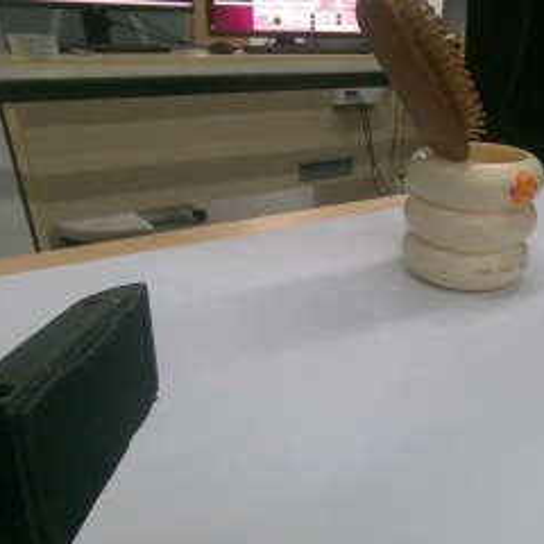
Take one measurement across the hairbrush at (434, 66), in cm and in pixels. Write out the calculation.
True span ~ 4.7 cm
Edge pixels: (394, 90), (459, 52)
Apparent span = sqrt((459 - 394)**2 + (90 - 52)**2) = 75 px
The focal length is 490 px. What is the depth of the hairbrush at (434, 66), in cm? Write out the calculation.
Depth = focal length * true span / apparent span = 490 * 4.7 / 75 = 30.7 cm
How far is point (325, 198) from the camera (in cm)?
177.1
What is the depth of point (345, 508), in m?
0.21
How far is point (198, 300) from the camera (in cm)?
36.6
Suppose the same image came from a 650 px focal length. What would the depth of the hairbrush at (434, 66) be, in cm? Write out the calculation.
Depth = focal length * true span / apparent span = 650 * 4.7 / 75 = 40.7 cm
